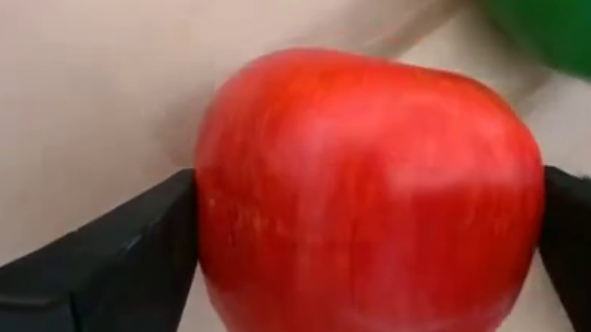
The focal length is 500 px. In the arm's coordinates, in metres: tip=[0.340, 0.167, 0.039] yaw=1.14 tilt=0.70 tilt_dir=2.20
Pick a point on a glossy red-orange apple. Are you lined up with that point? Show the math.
Glossy red-orange apple: at (369, 213)
Where the gripper would land, going straight down: (363, 186)
Offset right in the picture: about -0.014 m
Offset up in the picture: about -0.006 m
Picture right, in the arm's axes = (cos(yaw), sin(yaw)) = (cos(1.14), sin(1.14)) = (0.418, 0.909)
Picture up, in the arm's axes = (-sin(yaw), cos(yaw)) = (-0.909, 0.418)
Move = offset right * picture right + offset up * picture up = -0.014 * (0.418, 0.909) + (-0.006) * (-0.909, 0.418) = (0.000, -0.015) m
New position = tip + move = (0.340, 0.167) + (0.000, -0.015) = (0.340, 0.152) m
Length of the move = sqrt(0.000^2 + (-0.015)^2) = 0.015 m
Lined up (within 0.02 m)? 0.015 < 0.02, so yes
